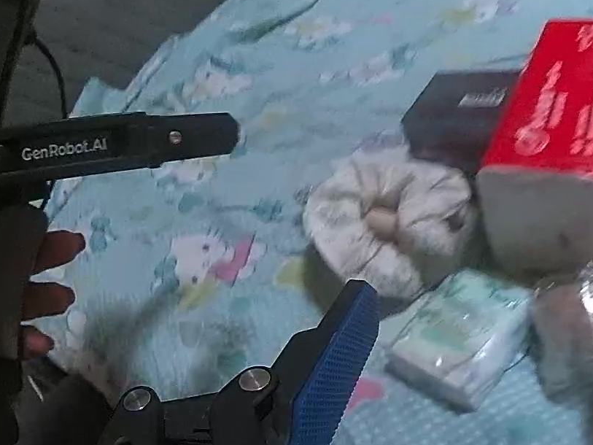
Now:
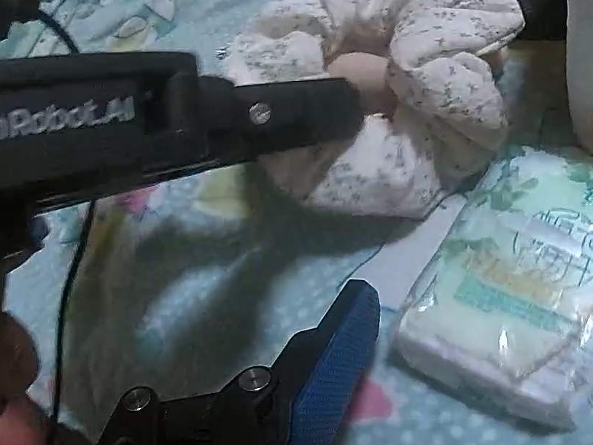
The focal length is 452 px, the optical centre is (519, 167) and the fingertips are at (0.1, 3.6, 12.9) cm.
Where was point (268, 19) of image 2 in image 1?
[328, 190]
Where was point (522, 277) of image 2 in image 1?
[452, 329]
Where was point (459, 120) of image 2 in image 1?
[431, 254]
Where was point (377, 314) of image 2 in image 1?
[375, 322]
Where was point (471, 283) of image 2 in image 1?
[428, 329]
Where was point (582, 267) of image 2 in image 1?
[480, 327]
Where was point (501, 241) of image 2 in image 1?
[445, 312]
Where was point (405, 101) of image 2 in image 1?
[403, 243]
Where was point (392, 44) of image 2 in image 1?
[398, 210]
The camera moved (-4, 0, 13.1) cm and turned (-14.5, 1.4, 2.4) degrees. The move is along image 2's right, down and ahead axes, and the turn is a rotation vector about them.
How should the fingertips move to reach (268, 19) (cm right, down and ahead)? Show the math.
Same point in image 1: (328, 190)
Lens distortion: too large to triangulate
Depth by eye ≈ 13.4 cm
Right of the camera ≈ -8.8 cm
Down from the camera ≈ -5.2 cm
From the fingertips = (right, down, depth) - fingertips = (-8.8, -5.2, 13.4) - (0.1, 3.6, 12.9) = (-8.9, -8.8, 0.5) cm
Is that point where the fingertips would close? no
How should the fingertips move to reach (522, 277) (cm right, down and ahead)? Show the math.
Same point in image 1: (452, 329)
Lens distortion: small
Corrected for the turn = (452, 329) rotated by (14.5, -1.4, -2.4) degrees = (449, 211)
Disparity in x = 449 - 522 = -73 px
Pixels from centre = 449 - 519 = -70 px
Depth = (focal length × move right - pixels from centre × move ahead) / disparity = (452 × (-4) - (-70) × 13.1) / (-73) = (-1808 - (-917)) / (-73) = -891 / (-73) = 12.2 cm
Right of the camera = (x - centre x) × depth / focal length = (522 - 519) × 12.2 / 452 = 0.1 cm
Down from the camera = (y - centre y) × depth / focal length = (277 - 167) × 12.2 / 452 = 3.0 cm
From the fingertips = (right, down, depth) - fingertips = (0.1, 3.0, 12.2) - (0.1, 3.6, 12.9) = (0.0, -0.6, -0.7) cm
Is that point where the fingertips would close? yes
